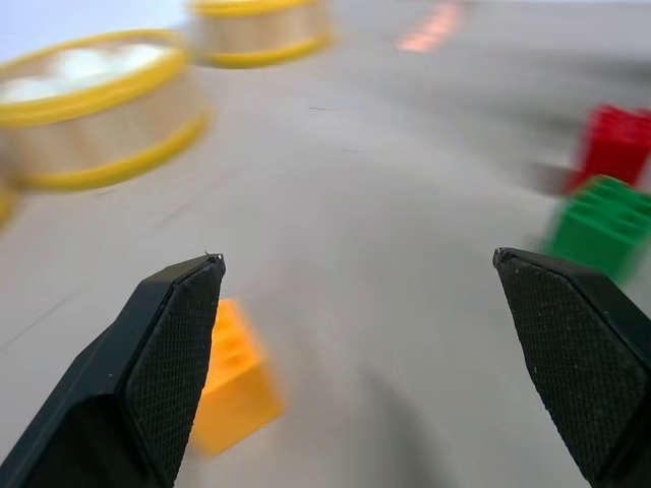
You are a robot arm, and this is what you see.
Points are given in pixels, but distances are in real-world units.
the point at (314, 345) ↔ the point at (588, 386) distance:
12 centimetres.
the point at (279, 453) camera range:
14 centimetres.
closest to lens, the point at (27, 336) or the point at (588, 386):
The point at (588, 386).
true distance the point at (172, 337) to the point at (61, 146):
27 centimetres.
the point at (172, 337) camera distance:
7 centimetres.
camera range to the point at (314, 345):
17 centimetres.
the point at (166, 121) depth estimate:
30 centimetres.
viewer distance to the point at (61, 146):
27 centimetres.
